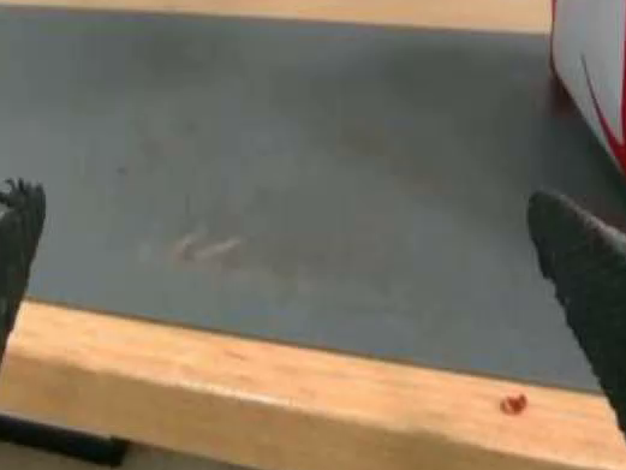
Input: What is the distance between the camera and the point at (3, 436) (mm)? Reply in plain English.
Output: Depth: 1187 mm.
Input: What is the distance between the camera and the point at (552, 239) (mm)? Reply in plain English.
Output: Depth: 125 mm.
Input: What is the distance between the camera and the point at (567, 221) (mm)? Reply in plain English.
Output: Depth: 119 mm.
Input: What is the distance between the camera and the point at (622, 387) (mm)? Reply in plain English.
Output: Depth: 104 mm.
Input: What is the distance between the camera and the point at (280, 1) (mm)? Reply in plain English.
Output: Depth: 629 mm.
